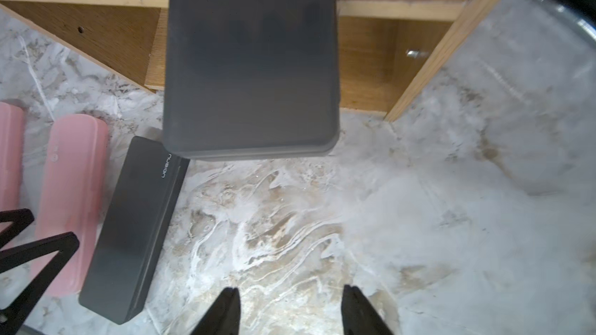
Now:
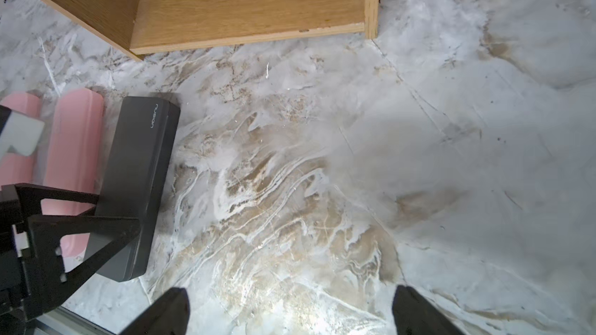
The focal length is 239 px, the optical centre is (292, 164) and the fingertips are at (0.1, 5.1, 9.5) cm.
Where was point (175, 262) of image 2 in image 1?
[192, 307]
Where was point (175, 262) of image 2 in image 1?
[192, 307]
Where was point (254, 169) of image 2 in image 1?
[274, 226]
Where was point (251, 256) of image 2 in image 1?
[268, 307]
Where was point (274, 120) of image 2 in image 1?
[295, 181]
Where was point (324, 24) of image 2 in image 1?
[351, 105]
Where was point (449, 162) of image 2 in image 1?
[444, 243]
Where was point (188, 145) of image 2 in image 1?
[207, 192]
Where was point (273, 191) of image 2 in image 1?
[292, 249]
